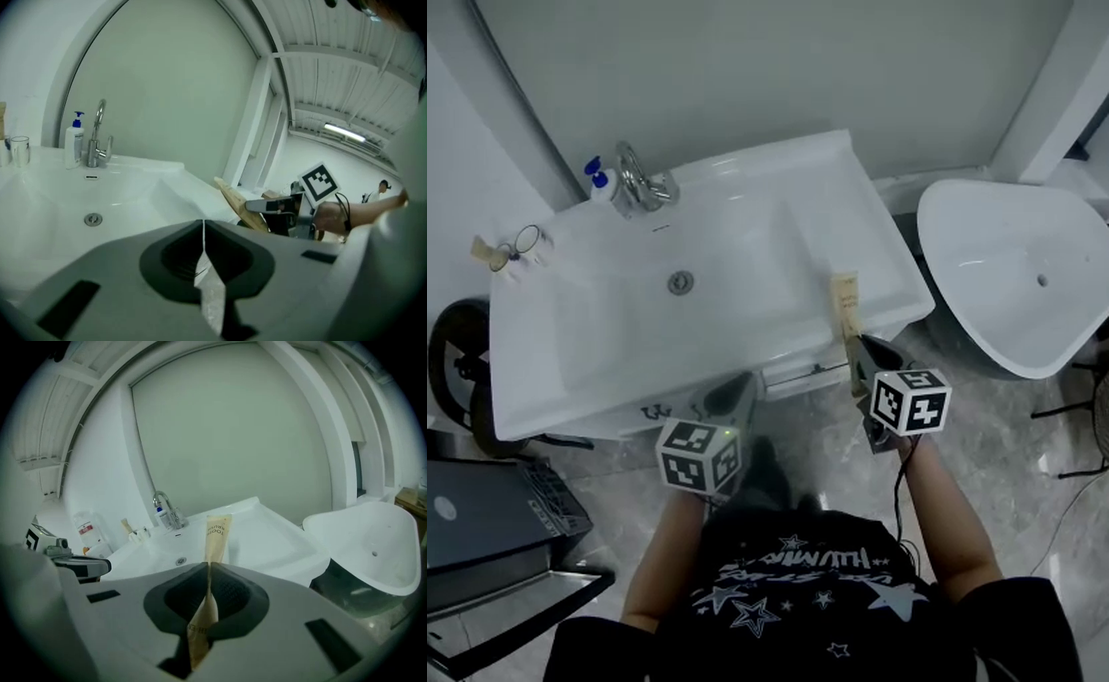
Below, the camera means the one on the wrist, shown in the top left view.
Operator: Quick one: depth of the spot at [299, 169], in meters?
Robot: 3.434 m
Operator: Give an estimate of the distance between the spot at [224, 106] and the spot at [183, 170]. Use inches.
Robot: 30.4 in
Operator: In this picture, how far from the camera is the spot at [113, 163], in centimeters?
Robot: 38.5 cm
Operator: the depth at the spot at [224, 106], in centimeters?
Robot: 101.0 cm
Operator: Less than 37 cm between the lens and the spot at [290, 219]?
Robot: yes
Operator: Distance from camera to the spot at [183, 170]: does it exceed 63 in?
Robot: no
